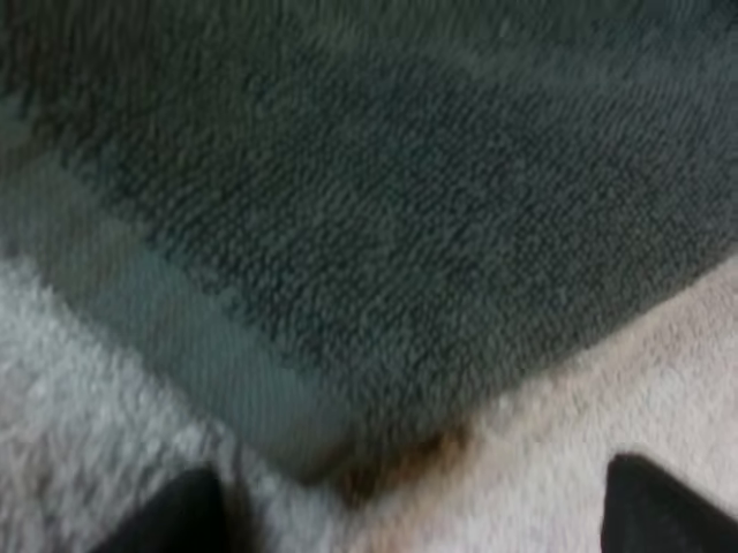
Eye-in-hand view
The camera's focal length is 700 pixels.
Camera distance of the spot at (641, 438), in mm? I'd say 155 mm.
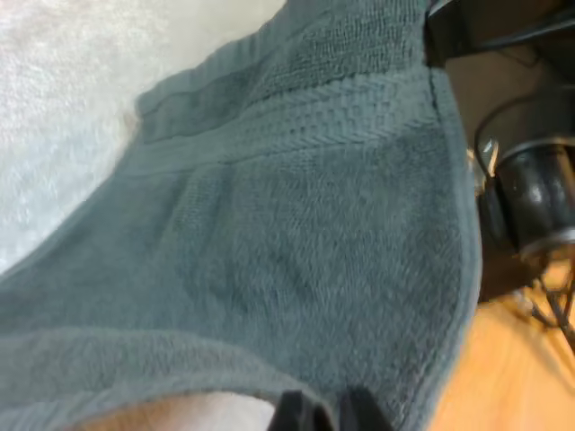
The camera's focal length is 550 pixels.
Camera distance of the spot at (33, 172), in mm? I'd say 356 mm.
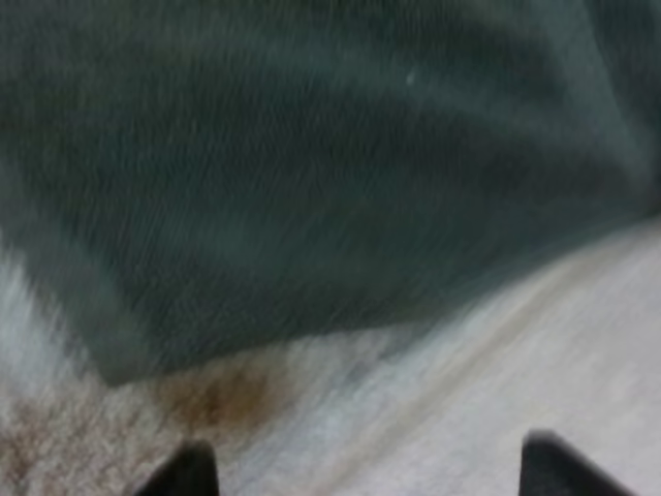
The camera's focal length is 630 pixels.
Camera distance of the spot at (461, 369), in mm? I'd say 234 mm.
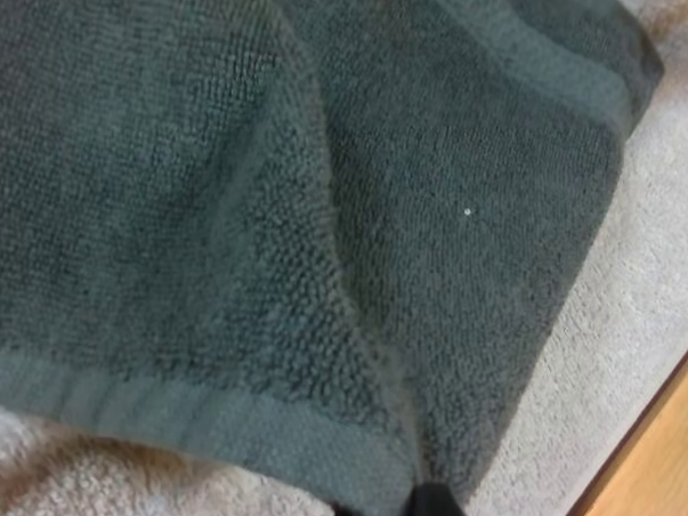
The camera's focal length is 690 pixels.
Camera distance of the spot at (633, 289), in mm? I'd say 295 mm.
